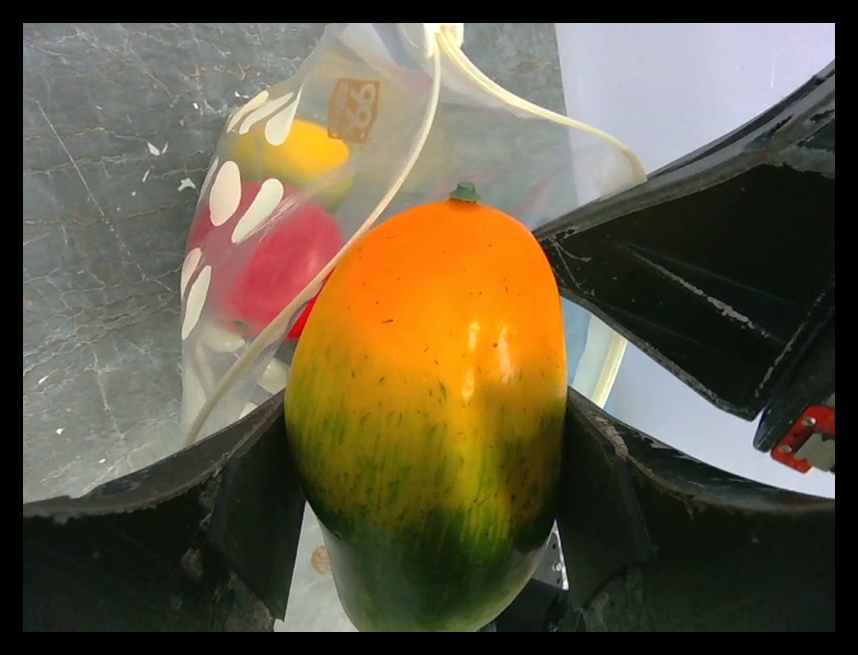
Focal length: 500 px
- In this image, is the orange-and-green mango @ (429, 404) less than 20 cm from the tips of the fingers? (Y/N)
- Y
